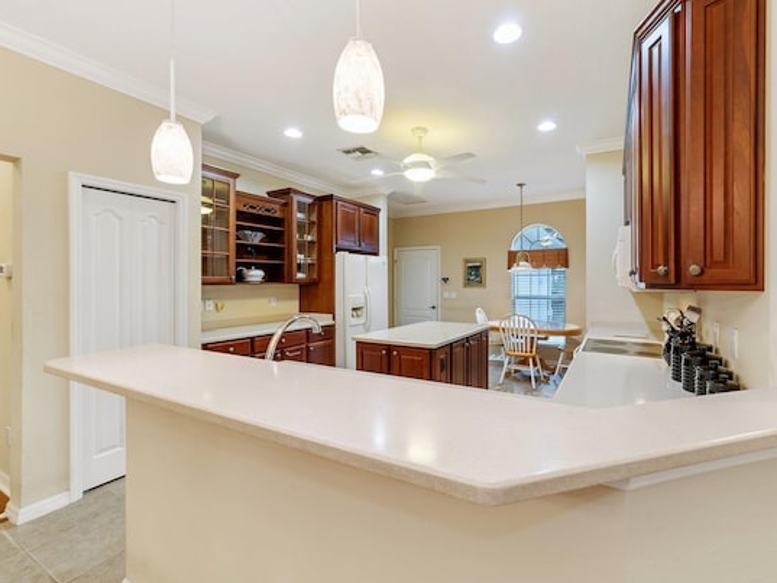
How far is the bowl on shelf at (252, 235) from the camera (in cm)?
407.2
